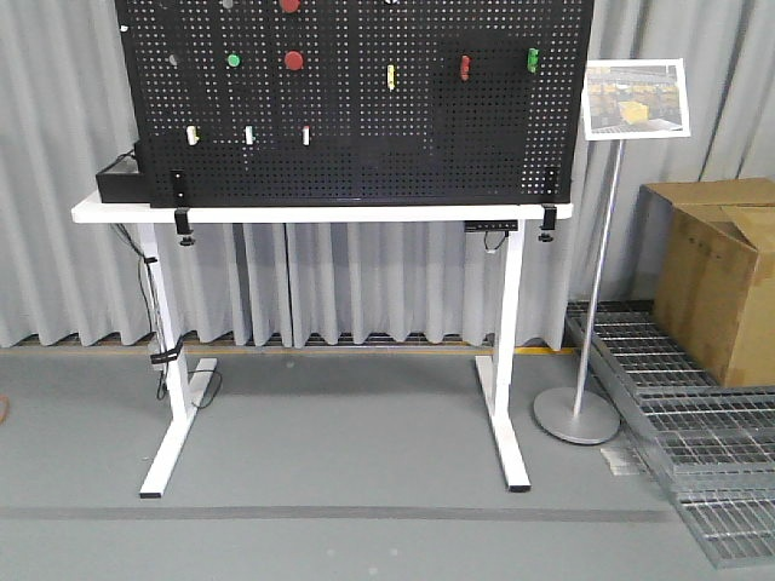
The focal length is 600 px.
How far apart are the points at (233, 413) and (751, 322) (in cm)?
165.2
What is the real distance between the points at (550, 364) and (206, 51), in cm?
170.8
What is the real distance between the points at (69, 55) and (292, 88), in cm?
112.4
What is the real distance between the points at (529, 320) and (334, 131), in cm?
130.9
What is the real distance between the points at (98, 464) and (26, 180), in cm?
108.3
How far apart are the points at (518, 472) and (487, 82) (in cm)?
111.8
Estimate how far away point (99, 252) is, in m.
2.348
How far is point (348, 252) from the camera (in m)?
2.276
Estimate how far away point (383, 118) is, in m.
1.323
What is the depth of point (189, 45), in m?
1.268
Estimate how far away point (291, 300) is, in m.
2.294
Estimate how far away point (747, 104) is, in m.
2.079
